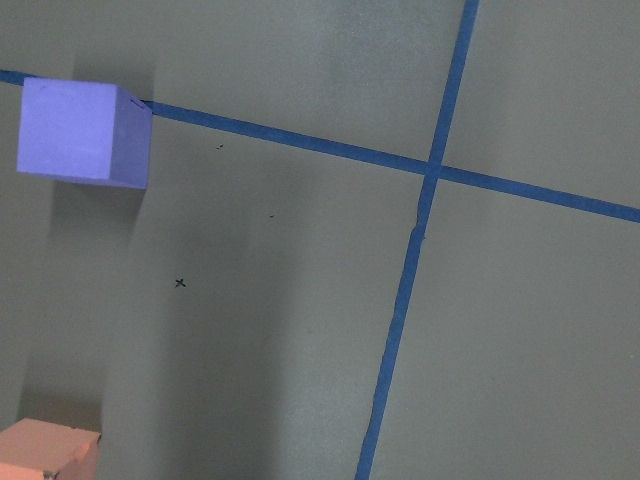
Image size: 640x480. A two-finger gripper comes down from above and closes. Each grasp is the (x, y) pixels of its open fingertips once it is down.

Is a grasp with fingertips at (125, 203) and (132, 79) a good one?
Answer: Yes

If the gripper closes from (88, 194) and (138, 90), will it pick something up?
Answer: Yes

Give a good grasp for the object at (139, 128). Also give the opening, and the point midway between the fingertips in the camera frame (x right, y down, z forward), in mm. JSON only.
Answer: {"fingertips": [[88, 202], [92, 73]], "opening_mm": 88, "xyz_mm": [-158, -69, 317]}

